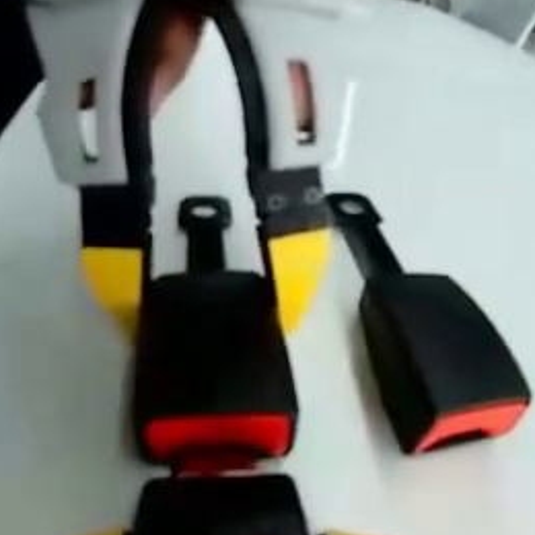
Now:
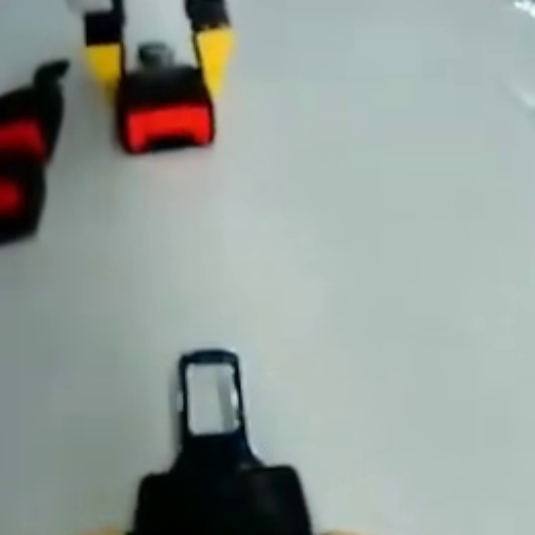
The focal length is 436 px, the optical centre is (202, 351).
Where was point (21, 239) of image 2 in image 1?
out of view
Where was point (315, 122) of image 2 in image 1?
out of view
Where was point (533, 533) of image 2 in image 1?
out of view
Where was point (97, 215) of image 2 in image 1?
out of view
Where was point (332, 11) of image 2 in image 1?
[492, 137]
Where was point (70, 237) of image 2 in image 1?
out of view
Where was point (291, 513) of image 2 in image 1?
on the gripper
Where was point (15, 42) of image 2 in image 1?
hidden
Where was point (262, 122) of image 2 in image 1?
hidden
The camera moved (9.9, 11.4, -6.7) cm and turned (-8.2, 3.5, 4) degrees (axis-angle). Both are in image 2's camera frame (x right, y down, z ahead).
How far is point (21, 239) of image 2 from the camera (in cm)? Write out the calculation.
In image 1: out of view, so can't triangulate
Estimated depth ≈ 19.4 cm
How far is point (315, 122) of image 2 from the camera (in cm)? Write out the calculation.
In image 1: out of view, so can't triangulate
Estimated depth ≈ 23.9 cm
